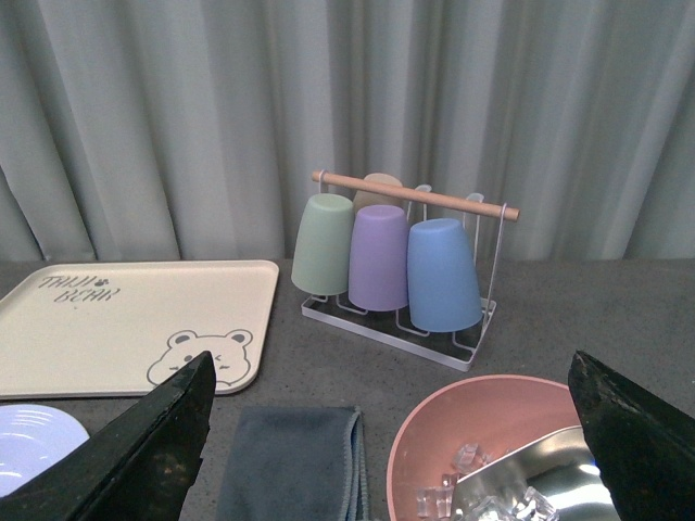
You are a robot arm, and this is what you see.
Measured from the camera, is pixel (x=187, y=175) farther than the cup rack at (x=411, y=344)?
yes
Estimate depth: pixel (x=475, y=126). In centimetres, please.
approximately 61.2 centimetres
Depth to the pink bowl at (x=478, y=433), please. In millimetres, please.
approximately 349 millimetres
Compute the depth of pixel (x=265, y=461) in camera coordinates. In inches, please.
approximately 14.9 inches
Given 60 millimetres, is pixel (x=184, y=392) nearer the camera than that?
no
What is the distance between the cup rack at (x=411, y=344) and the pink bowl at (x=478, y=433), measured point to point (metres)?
approximately 0.169 metres
